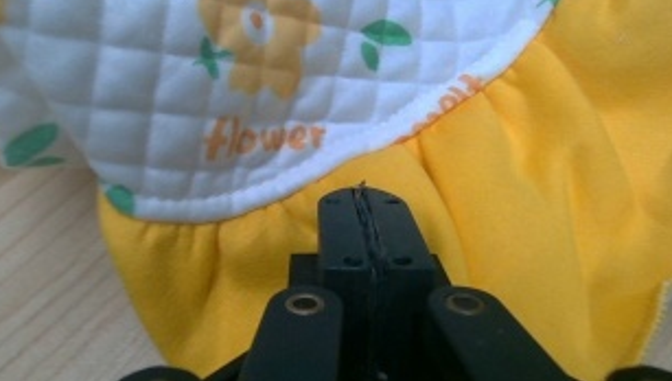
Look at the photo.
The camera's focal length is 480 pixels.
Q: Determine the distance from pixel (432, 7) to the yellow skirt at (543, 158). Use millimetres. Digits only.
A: 46
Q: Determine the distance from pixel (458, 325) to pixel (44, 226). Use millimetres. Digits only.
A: 112
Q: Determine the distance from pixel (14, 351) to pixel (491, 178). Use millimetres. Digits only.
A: 119
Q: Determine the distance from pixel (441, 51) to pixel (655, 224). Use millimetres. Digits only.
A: 58
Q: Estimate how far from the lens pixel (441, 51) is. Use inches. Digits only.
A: 4.4
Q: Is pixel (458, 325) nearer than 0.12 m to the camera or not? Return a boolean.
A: true
